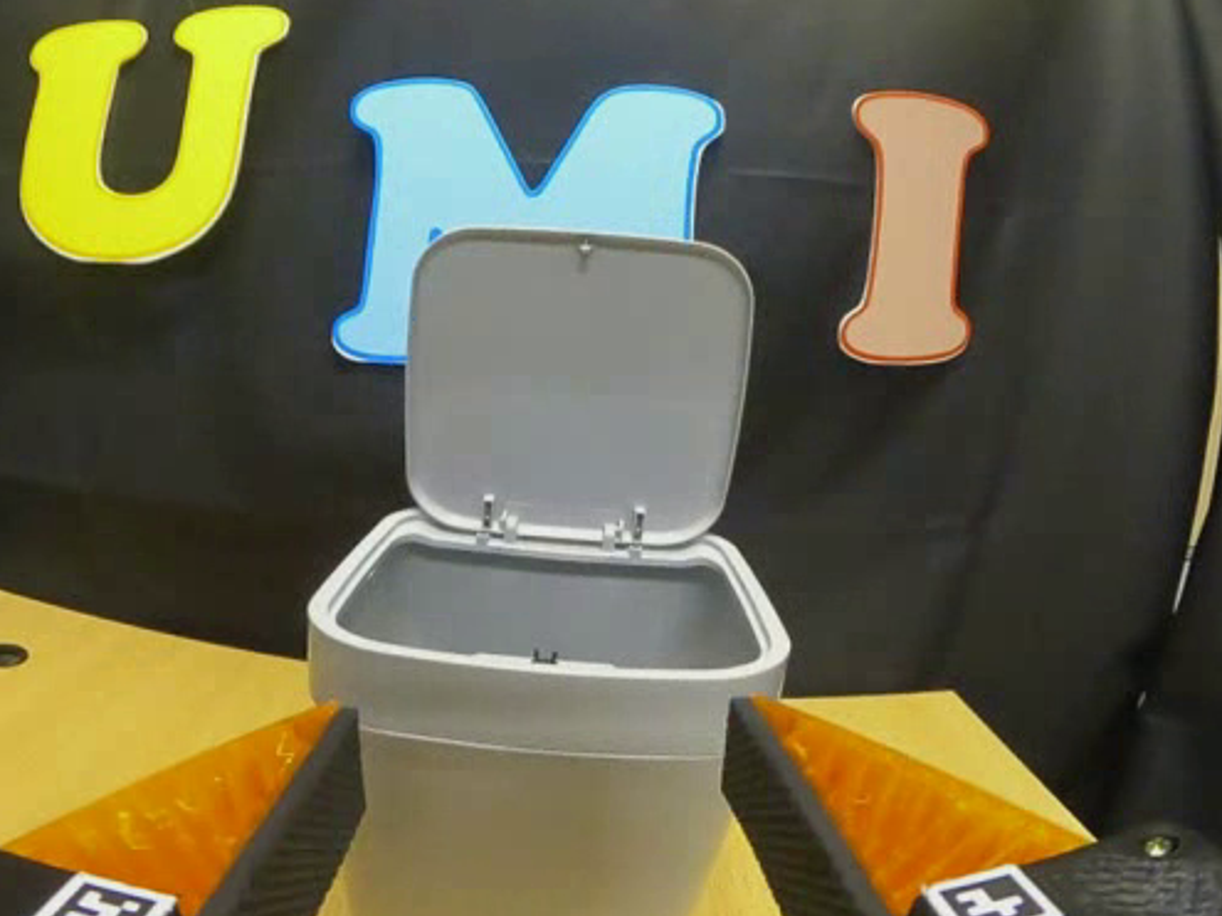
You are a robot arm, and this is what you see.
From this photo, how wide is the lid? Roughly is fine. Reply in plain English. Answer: The lid is roughly 0.19 meters across.
